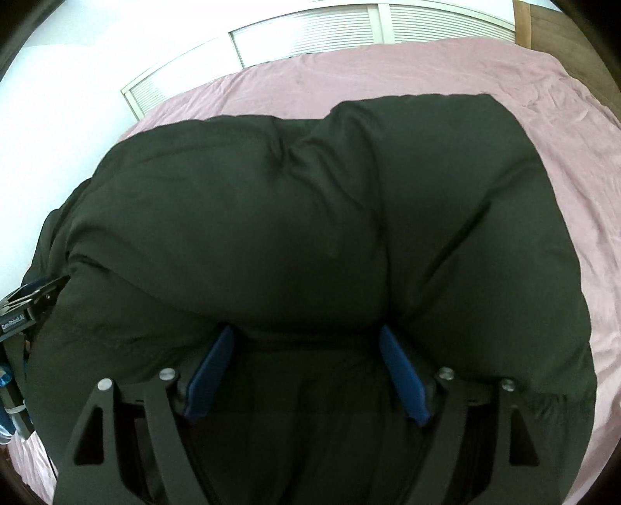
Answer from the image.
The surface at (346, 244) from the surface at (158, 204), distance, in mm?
92 mm
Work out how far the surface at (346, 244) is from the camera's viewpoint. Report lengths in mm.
103 mm
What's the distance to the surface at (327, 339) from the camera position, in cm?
11.5 cm
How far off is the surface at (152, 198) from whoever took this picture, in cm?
9.9 cm
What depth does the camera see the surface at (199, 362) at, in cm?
7.7 cm
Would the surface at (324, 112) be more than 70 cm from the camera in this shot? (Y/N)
N
